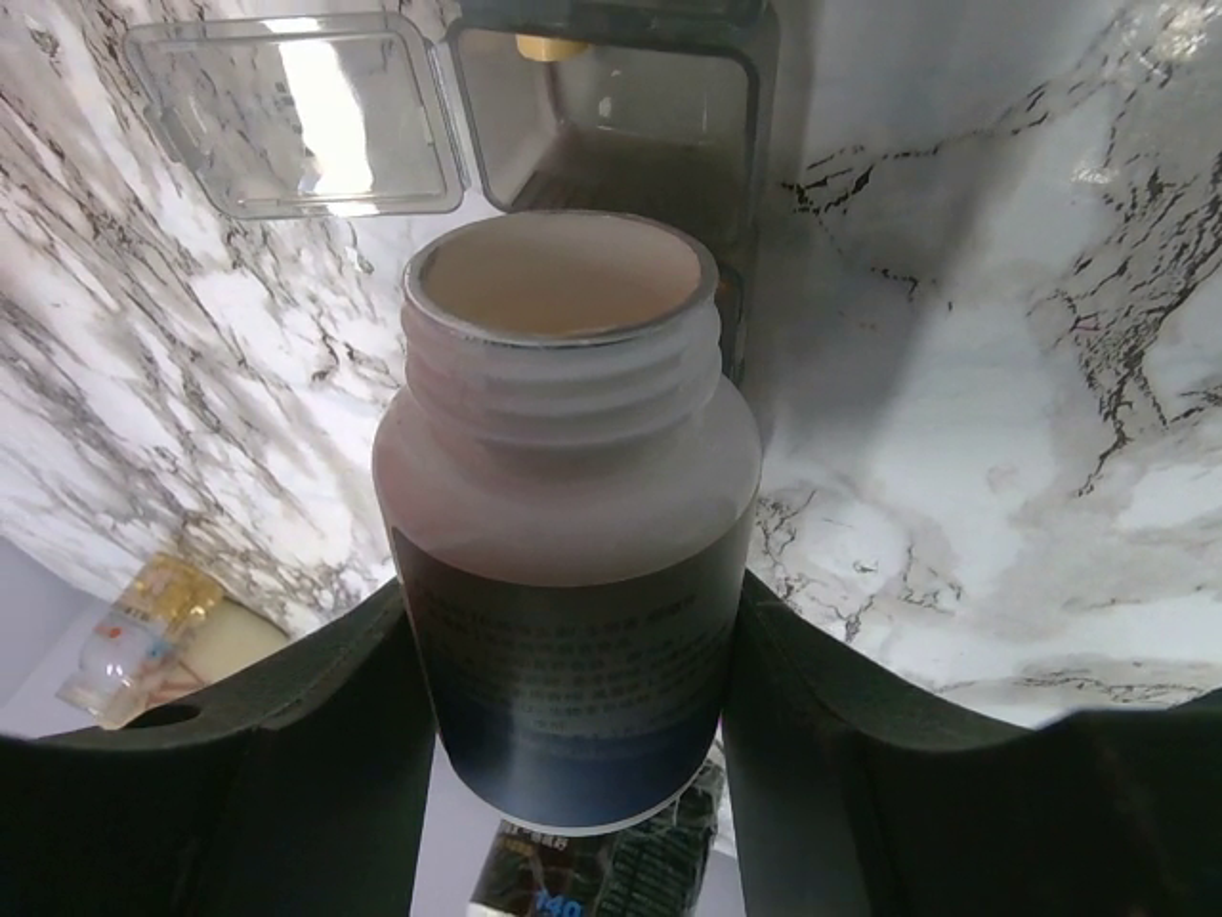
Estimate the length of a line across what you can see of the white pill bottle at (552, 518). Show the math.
True size: about 4.5 cm
Edges: (379, 491), (745, 549)
Size in the image = sqrt((745 - 379)^2 + (549 - 491)^2) = 371 px
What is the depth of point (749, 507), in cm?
9.1
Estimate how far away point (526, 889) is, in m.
0.308
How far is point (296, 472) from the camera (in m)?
0.277
